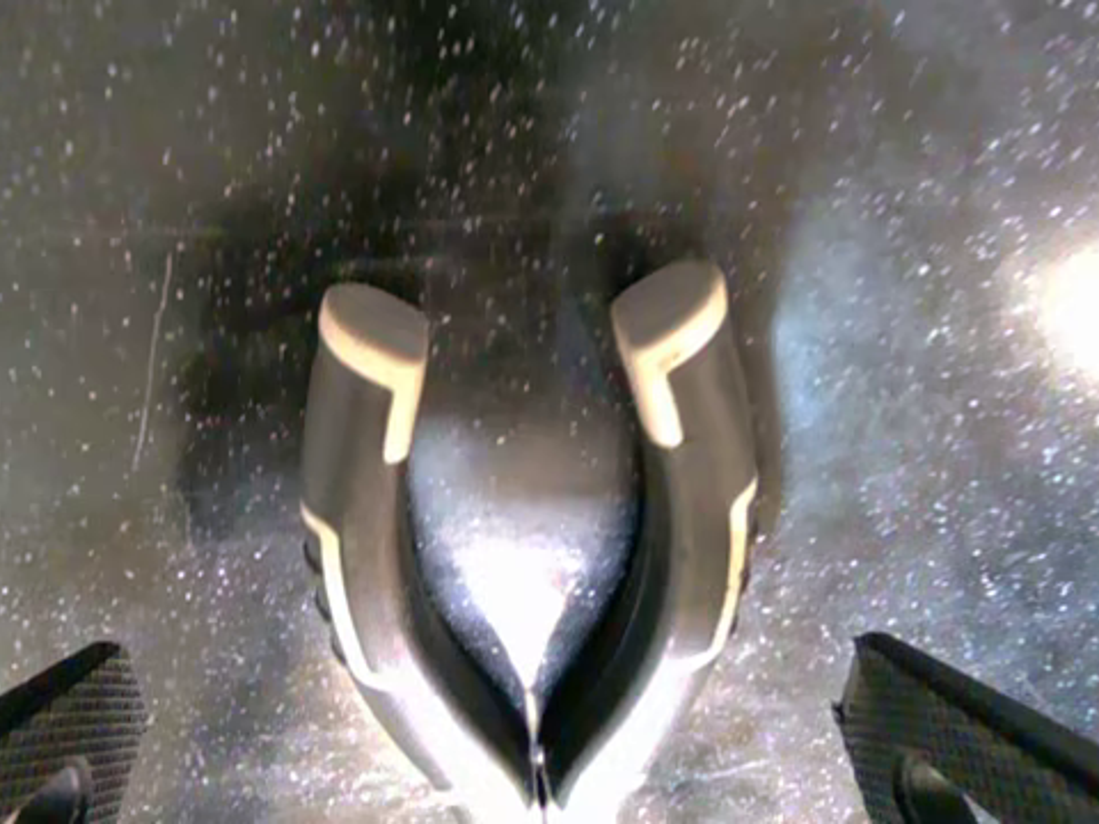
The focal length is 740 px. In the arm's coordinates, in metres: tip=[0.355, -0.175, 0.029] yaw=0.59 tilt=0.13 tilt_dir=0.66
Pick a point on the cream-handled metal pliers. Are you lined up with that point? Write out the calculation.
Cream-handled metal pliers: at (699, 493)
Where the gripper would land: (467, 595)
Offset right in the image ≈ 0.027 m
Offset up in the image ≈ 0.028 m
Image right, in the arm's axes = (cos(yaw), sin(yaw)) = (cos(0.59), sin(0.59)) = (0.831, 0.556)
Image up, in the arm's axes = (-sin(yaw), cos(yaw)) = (-0.556, 0.831)
Move = offset right × image right + offset up × image up = 0.027 × (0.831, 0.556) + 0.028 × (-0.556, 0.831) = (0.007, 0.038) m
New position = tip + move = (0.355, -0.175) + (0.007, 0.038) = (0.362, -0.137) m
Distance to move = √(0.007² + 0.038²) = 0.039 m
Lined up (within 0.02 m)? 0.039 ≥ 0.02, so no
